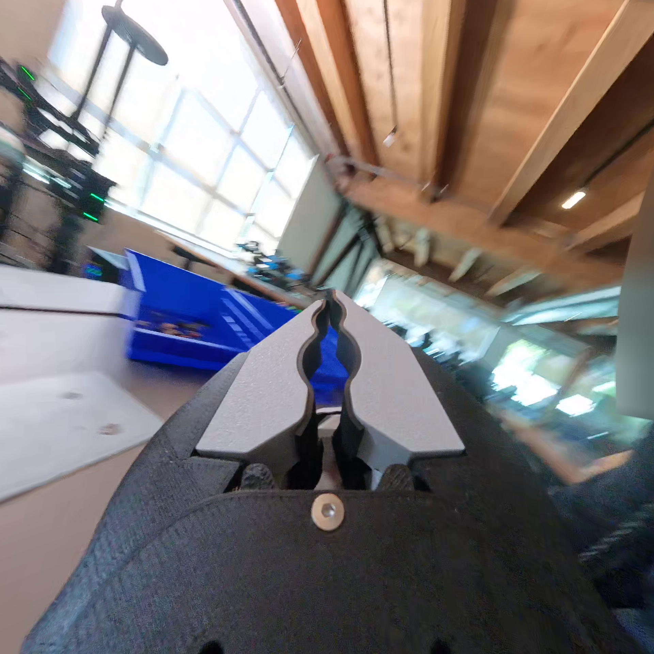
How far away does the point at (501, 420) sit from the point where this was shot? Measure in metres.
2.57 m.
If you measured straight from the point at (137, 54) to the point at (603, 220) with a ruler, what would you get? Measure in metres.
5.13 m.
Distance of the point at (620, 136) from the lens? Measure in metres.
2.48 m.
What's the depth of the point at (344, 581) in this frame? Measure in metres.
0.04 m.
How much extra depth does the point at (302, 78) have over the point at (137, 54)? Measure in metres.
1.23 m.
